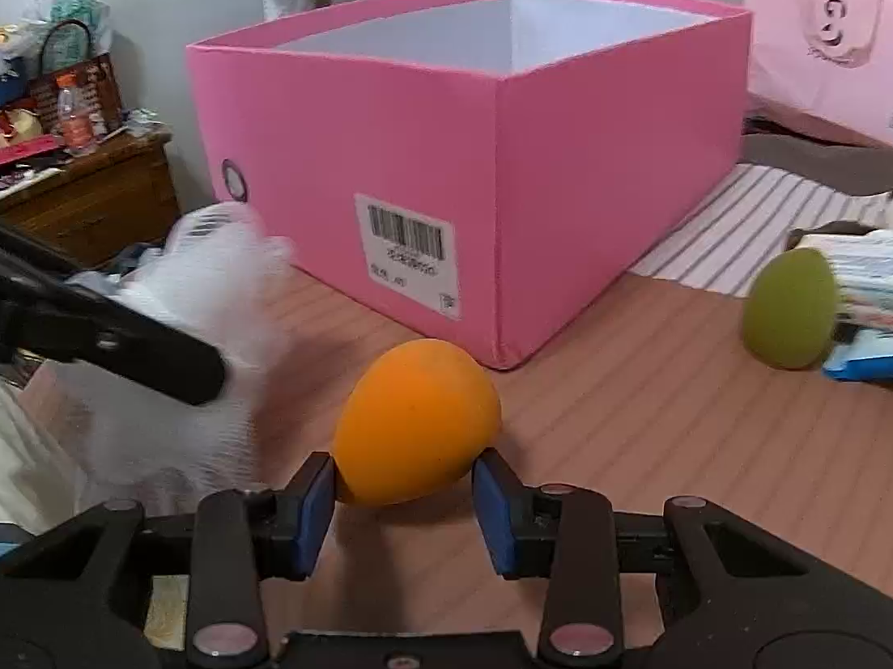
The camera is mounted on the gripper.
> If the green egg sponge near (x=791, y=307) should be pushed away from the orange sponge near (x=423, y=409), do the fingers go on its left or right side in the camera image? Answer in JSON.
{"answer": "left"}
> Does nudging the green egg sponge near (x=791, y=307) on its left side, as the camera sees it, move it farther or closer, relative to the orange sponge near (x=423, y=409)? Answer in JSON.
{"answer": "farther"}
